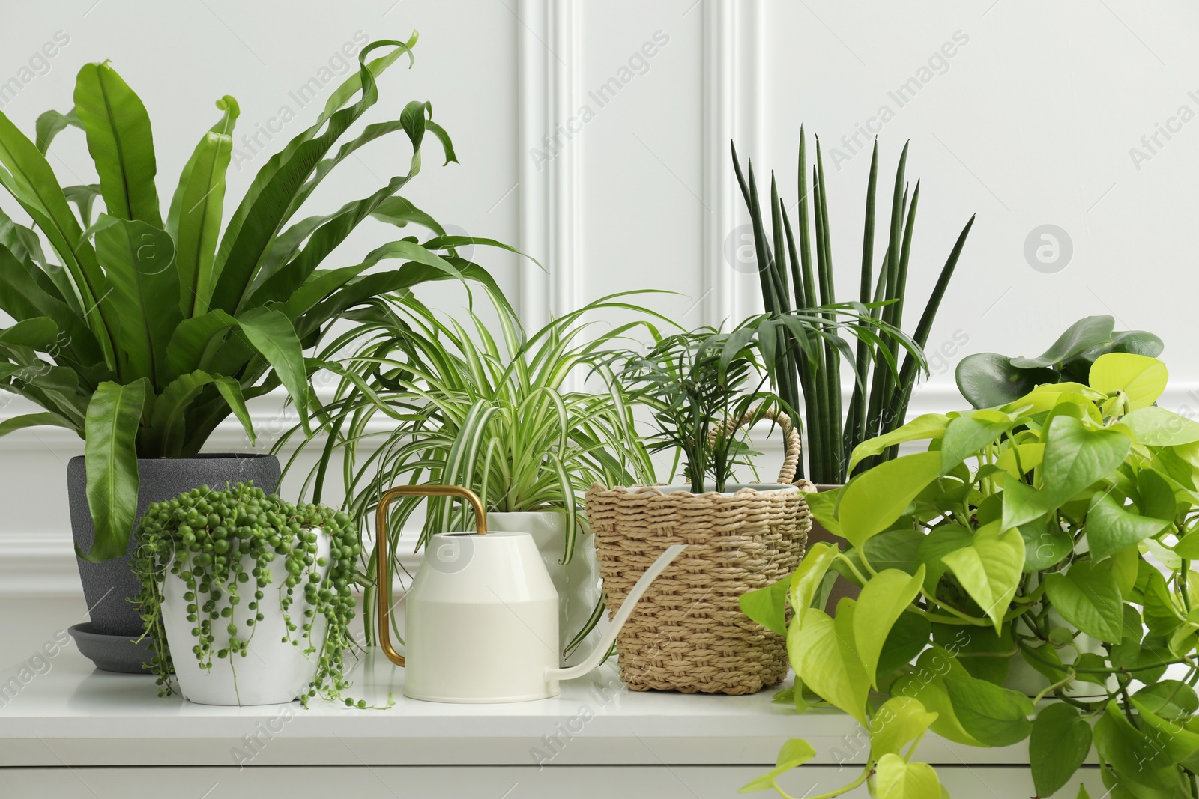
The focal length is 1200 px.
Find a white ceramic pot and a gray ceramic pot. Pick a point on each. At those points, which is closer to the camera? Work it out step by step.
White ceramic pot: at (264, 648), depth ≈ 111.1 cm
Gray ceramic pot: at (115, 571), depth ≈ 124.6 cm
Depths: 111.1 < 124.6
Answer: white ceramic pot
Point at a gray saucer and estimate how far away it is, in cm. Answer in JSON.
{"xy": [112, 649], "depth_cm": 126.1}
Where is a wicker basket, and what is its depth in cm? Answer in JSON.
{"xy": [699, 579], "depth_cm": 114.3}
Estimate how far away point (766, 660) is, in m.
1.179
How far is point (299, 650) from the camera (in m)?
1.126
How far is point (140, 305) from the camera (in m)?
1.194
